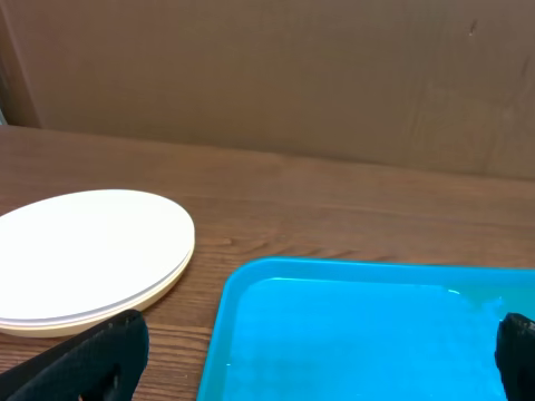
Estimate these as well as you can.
Depth-wise, along the approach, the round white shallow plate @ (79,252) lies in front of the fingers by twenty-one centimetres.
Lining the jaws up with the tray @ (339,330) requires a translation of one centimetre to the right and fifteen centimetres down.
From the viewpoint of this photo, the tray is thirty centimetres away.
